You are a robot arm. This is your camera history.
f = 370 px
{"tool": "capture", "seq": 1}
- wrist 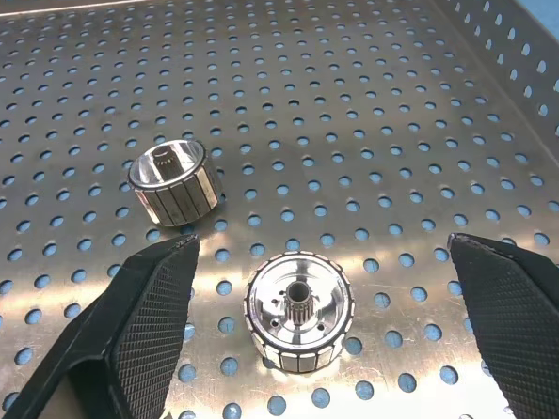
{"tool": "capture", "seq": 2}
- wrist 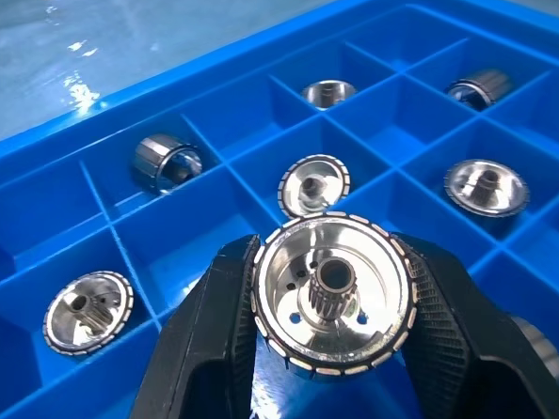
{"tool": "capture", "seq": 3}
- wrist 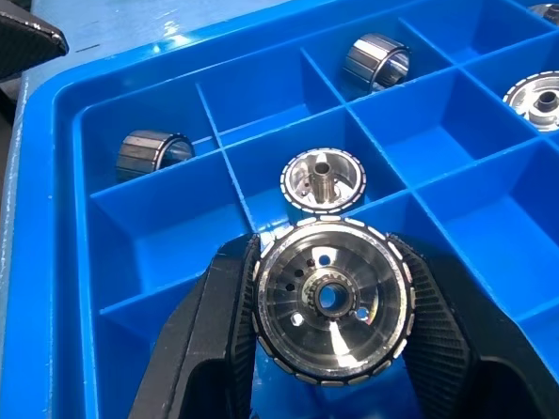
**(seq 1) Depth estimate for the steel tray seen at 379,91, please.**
27.8 cm

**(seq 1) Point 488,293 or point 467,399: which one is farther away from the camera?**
point 467,399

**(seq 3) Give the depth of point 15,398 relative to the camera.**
8.7 cm

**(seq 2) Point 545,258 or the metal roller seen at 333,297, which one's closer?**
the metal roller seen at 333,297

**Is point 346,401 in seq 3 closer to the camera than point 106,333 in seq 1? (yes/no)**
no

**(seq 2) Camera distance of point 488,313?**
6.5 cm

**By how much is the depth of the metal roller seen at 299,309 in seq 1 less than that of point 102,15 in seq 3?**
14.4 cm

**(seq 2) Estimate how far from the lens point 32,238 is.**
17.9 cm

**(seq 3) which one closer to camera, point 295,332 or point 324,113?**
point 295,332

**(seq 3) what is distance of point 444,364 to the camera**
6.7 cm

